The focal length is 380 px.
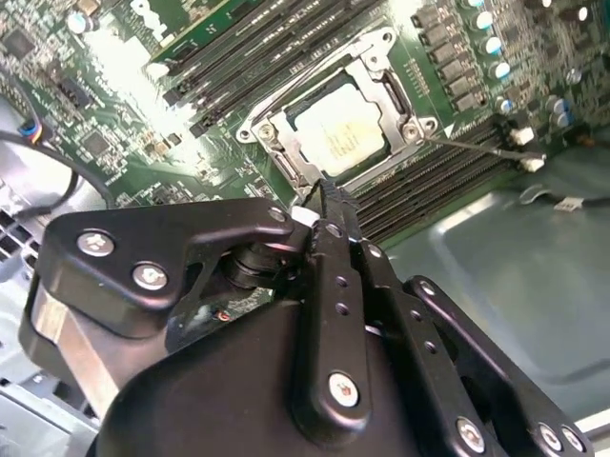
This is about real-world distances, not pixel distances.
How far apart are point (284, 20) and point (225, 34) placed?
31mm

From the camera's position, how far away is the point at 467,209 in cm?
25.0

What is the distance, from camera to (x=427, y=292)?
0.376ft

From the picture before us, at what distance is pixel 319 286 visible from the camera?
0.087 m

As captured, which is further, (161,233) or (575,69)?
(575,69)

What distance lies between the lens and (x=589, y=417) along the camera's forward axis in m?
0.126

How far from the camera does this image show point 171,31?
19.3 centimetres

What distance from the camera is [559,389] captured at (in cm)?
14.4

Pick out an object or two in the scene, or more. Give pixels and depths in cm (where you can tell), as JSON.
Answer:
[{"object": "thin wire locking lever", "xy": [477, 148]}, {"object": "cpu cover", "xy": [381, 58], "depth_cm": 20.0}]

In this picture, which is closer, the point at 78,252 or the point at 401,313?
the point at 78,252

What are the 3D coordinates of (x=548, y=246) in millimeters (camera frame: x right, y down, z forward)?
(128, 10, 196)

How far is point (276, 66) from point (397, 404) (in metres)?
0.179

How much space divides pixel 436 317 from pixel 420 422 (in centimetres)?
4.4

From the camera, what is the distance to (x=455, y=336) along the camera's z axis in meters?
0.103

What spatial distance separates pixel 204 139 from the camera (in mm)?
220

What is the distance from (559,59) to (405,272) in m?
0.149

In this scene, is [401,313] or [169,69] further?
[169,69]

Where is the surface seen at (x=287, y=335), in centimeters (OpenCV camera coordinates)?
(-0.3, 2.2, 7.8)
